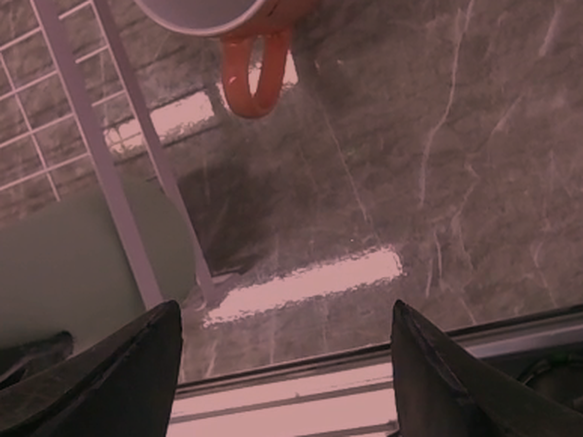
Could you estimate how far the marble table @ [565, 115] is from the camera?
Approximately 31.5 cm.
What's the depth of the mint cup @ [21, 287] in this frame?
Approximately 26.4 cm.
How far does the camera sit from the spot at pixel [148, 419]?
Approximately 11.8 cm.
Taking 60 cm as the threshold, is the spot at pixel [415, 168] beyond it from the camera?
No.
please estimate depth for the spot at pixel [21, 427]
Approximately 7.4 cm.
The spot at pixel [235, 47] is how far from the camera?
Approximately 28.2 cm.
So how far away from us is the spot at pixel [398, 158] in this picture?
Approximately 34.9 cm.
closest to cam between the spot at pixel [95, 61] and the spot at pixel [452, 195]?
The spot at pixel [452, 195].
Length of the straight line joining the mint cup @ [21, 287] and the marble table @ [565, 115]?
Approximately 28.5 cm.
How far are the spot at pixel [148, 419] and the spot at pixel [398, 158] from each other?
Approximately 25.9 cm.
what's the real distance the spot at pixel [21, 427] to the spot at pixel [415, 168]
Approximately 29.8 cm.
